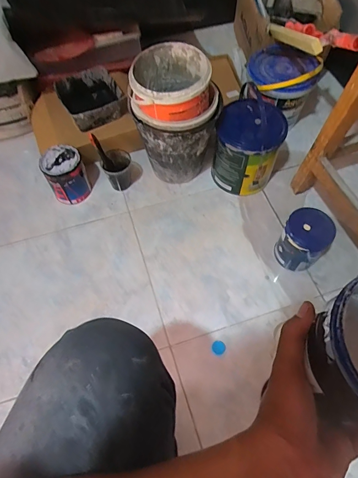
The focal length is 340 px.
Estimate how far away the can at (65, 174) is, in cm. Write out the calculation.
Edges: (52, 146), (80, 202)
Physical size parallel to the image plane ~ 17.4 cm
Size in the image = sqrt((80 - 52)**2 + (202 - 146)**2) = 63 px
Distance = focal length * physical size / size in the image = 340 * 17.4 / 63 = 93.9 cm
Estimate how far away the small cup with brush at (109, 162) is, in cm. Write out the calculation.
Edges: (92, 134), (116, 191)
Physical size parallel to the image plane ~ 17.3 cm
Size in the image = sqrt((116 - 92)**2 + (191 - 134)**2) = 62 px
Distance = focal length * physical size / size in the image = 340 * 17.3 / 62 = 94.9 cm
